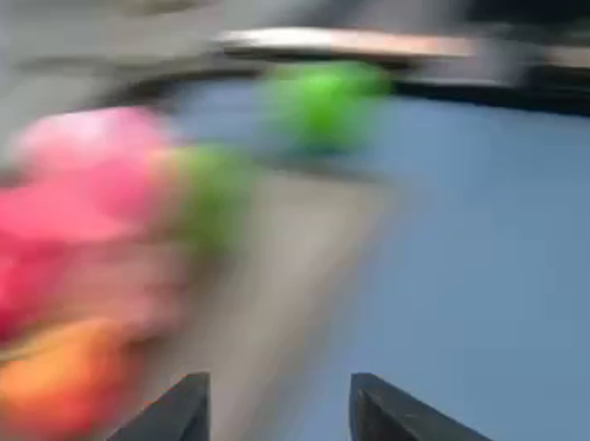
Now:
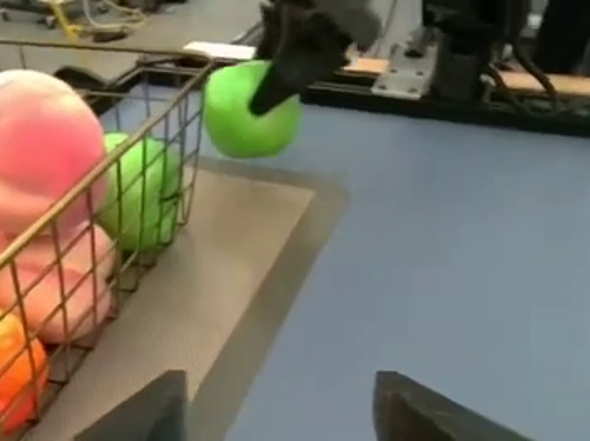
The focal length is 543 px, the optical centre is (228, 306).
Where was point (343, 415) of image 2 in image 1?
hidden
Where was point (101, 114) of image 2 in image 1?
[176, 108]
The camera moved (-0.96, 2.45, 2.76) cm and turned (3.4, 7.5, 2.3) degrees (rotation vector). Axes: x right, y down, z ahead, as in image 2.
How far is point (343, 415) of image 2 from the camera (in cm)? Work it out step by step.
Match in image 1: hidden, so can't triangulate
Depth by eye: about 28.9 cm
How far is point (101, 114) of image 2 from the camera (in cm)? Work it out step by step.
Match in image 1: (176, 108)
Lens distortion: small
Without the rotation = (176, 108) rotated by (-3.4, -7.5, -2.3) degrees = (97, 144)
Parallax in y = 144 - 114 = 30 px
Pixels from centre = 144 - 306 = -162 px
Depth = (focal length * move down - pixels from centre * move ahead) / parallax = (543 * 2.45 - (-162) * 2.76) / 30 = (1330.35 - (-447.12)) / 30 = 1777.47 / 30 = 59.2 cm
